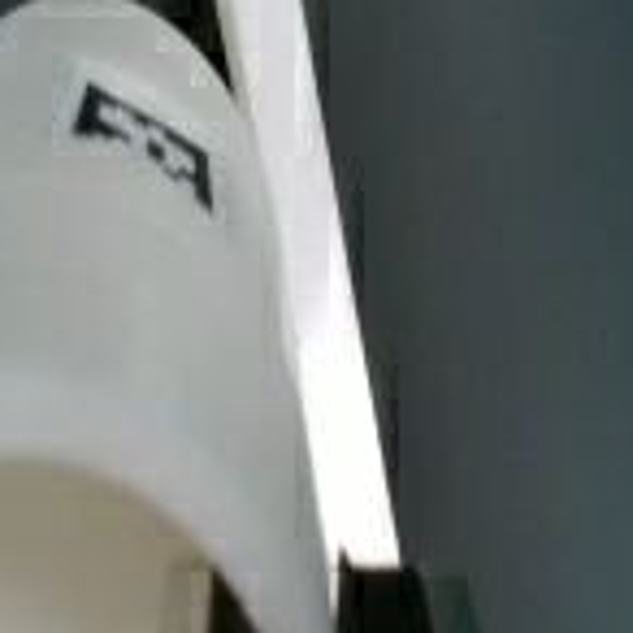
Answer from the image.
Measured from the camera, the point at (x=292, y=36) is 0.201 metres away.
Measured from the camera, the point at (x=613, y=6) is 0.261 metres away.
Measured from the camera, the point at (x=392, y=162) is 0.243 metres away.
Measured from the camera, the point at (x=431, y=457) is 0.252 metres away.
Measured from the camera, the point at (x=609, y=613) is 0.272 metres away.
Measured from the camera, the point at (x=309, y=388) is 0.210 metres away.
